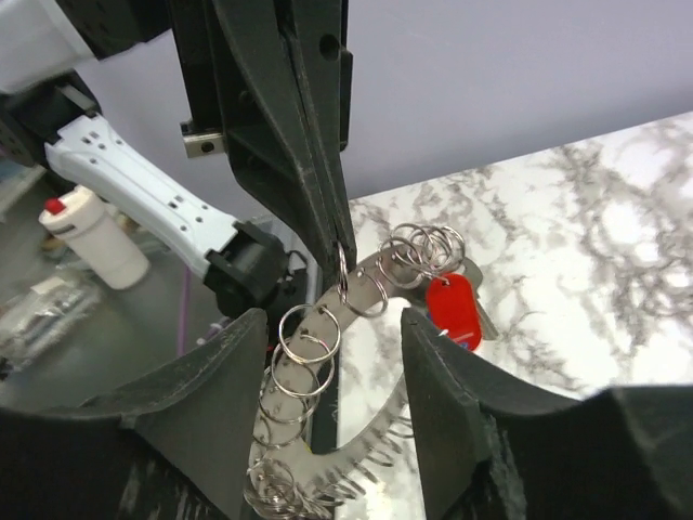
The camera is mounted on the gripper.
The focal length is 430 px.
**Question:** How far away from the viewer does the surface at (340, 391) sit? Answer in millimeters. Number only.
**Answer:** 455

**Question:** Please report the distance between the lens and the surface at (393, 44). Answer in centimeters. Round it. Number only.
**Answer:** 58

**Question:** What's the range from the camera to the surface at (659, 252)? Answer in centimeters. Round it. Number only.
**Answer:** 45

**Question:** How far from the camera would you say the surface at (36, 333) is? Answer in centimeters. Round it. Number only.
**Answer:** 65

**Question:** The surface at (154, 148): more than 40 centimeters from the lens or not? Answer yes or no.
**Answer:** Yes.

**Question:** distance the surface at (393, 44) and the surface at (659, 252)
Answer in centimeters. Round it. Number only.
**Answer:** 42

